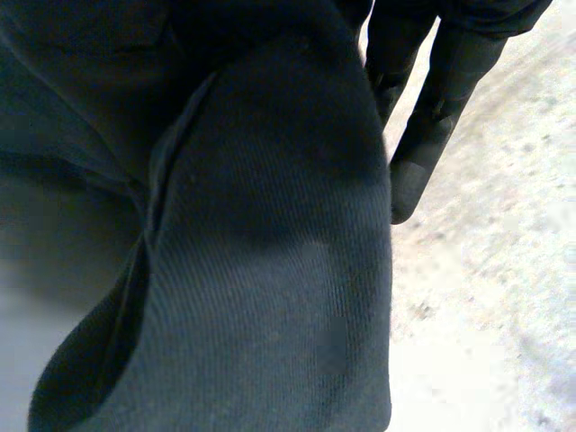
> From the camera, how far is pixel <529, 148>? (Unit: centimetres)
54.0 centimetres
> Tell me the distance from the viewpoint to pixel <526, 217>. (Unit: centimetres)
52.8 centimetres
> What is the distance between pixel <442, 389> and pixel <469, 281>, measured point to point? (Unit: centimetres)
16.9 centimetres
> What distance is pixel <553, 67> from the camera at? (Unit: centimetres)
54.5 centimetres
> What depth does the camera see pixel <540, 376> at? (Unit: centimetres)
49.2 centimetres
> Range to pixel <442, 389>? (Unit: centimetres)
53.4 centimetres
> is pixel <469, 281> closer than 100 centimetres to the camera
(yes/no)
Yes
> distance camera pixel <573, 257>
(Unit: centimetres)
49.9 centimetres
